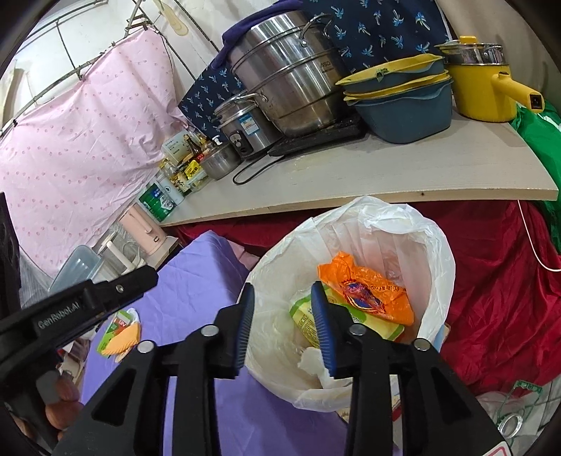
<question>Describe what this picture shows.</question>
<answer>A black gripper is held over a bin lined with a white bag and holding some wrappers, beside a kitchen counter with pots and basins.</answer>
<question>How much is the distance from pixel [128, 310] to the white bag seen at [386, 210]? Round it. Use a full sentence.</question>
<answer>A straight line from pixel [128, 310] to the white bag seen at [386, 210] would be 65 centimeters long.</answer>
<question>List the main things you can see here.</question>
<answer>Lined bin, wrappers, pots, basins, counter, curtains, purple cloth, gripper</answer>
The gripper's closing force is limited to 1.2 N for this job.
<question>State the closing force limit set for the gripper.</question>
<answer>1.2 N</answer>
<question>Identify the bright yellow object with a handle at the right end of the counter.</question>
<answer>It is a yellow cooking pot.</answer>
